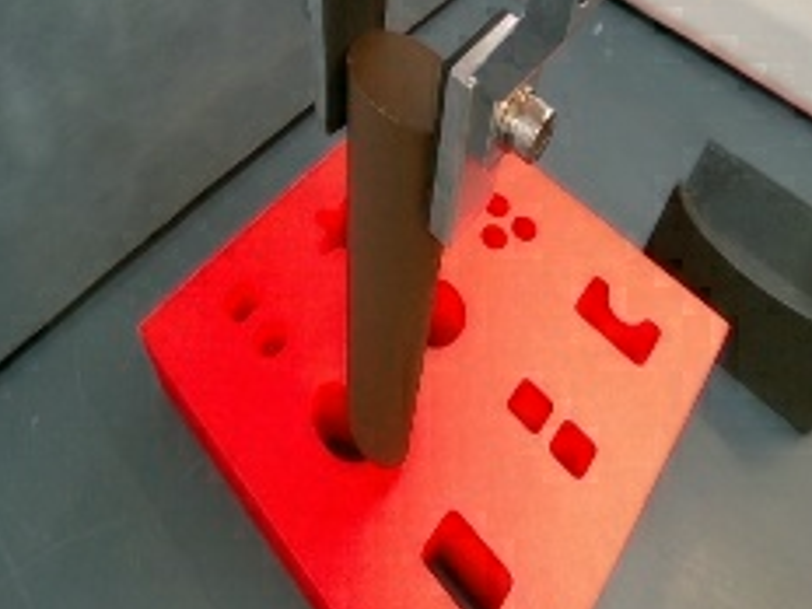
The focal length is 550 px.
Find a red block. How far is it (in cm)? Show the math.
Location: (565, 369)
Opposite edges: (288, 564), (629, 247)
Apparent size = sqrt((629 - 288)^2 + (564 - 247)^2) = 466 px
Physical size ≈ 23.0 cm
Distance = focal length * physical size / apparent size = 550 * 23.0 / 466 = 27.1 cm
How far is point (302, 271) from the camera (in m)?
0.310
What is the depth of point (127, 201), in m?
0.367
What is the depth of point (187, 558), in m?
0.282
